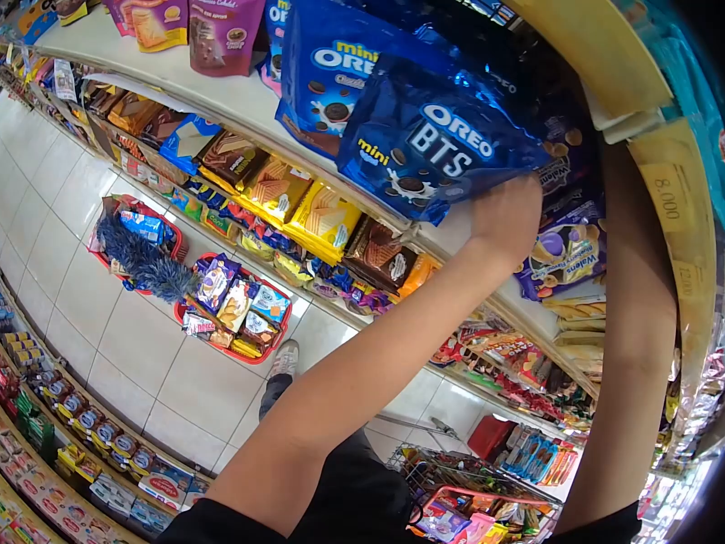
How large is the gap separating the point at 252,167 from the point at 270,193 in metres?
0.059

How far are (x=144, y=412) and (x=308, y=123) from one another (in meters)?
1.398

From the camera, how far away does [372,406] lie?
201mm

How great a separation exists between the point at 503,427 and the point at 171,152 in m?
1.731

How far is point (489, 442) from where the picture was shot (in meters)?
1.187

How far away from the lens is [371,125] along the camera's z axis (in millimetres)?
200

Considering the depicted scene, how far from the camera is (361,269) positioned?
39.6 centimetres

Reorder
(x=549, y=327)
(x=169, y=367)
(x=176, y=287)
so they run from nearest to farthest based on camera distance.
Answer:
1. (x=549, y=327)
2. (x=176, y=287)
3. (x=169, y=367)

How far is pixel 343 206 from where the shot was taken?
41.4 centimetres

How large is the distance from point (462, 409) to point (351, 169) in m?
1.519

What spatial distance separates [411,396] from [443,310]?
1.288 m

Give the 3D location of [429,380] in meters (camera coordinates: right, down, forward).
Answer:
(0.349, 0.544, 1.318)

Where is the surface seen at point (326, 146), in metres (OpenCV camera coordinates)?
(-0.032, -0.120, 0.247)

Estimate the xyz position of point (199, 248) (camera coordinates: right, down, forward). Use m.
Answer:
(-0.676, -0.101, 1.022)

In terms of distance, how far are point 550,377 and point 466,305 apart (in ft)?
1.891

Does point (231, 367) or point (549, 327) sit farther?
point (231, 367)

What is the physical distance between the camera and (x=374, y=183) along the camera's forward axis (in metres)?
0.247

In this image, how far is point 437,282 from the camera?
222 mm

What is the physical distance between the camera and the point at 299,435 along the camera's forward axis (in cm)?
17.3

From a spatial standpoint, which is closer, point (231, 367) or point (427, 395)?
point (231, 367)

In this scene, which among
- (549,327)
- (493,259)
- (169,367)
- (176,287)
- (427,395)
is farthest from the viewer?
(427,395)

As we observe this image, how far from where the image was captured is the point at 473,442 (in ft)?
4.251
